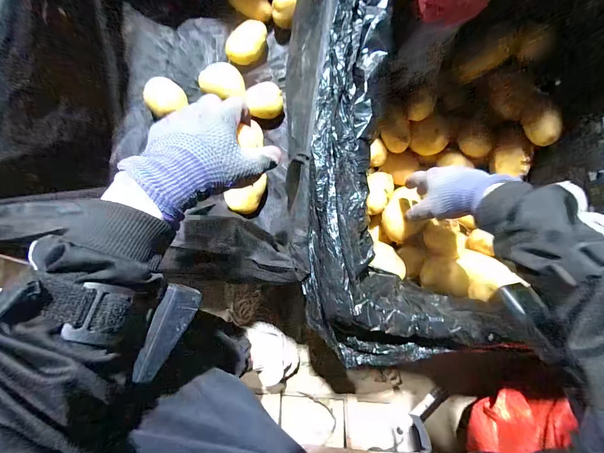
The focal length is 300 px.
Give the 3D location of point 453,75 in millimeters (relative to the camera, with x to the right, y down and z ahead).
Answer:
(238, -236, 470)

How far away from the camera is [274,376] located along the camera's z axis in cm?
49.9

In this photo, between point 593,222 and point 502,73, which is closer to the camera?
point 593,222

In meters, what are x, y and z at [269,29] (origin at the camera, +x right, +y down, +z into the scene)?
(-0.061, -0.366, 0.556)

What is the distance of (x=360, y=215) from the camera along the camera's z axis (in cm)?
31.4

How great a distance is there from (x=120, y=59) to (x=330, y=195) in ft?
1.51

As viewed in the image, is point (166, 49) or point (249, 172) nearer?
point (249, 172)

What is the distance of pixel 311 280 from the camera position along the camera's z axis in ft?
1.14

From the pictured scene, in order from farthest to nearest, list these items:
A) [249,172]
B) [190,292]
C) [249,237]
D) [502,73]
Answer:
1. [502,73]
2. [249,237]
3. [249,172]
4. [190,292]

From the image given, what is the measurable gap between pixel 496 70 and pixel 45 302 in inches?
23.59

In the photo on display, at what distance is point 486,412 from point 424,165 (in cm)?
46.8

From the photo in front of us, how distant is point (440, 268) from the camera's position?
0.45 meters

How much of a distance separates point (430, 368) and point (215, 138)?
65.4cm

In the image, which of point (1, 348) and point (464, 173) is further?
point (464, 173)

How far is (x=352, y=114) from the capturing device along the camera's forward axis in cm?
31.6

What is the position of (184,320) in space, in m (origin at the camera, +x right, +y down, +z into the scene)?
(-0.091, 0.073, 0.232)

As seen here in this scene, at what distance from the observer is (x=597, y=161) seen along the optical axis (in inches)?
14.84

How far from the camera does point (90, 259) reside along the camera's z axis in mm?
177

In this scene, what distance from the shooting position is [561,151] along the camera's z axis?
0.42 m

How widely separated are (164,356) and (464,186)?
33.1 cm

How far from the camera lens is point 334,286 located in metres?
0.31

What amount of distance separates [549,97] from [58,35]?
0.69 m

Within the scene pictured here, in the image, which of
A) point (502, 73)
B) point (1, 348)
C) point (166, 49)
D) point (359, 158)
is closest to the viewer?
point (1, 348)
